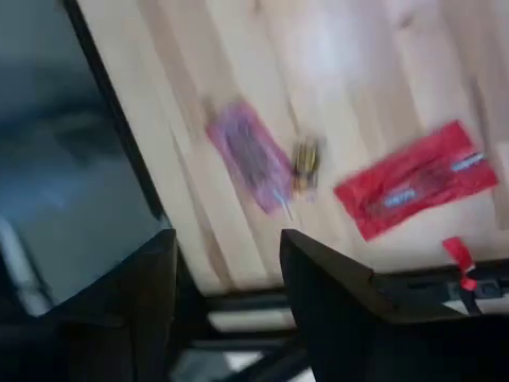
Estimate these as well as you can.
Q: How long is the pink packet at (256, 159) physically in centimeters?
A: 11.0 cm.
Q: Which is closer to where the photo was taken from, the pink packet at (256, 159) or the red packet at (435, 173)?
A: The red packet.
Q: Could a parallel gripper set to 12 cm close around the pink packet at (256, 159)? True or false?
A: True.
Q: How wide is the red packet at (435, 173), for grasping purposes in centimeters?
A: 5.2 cm.
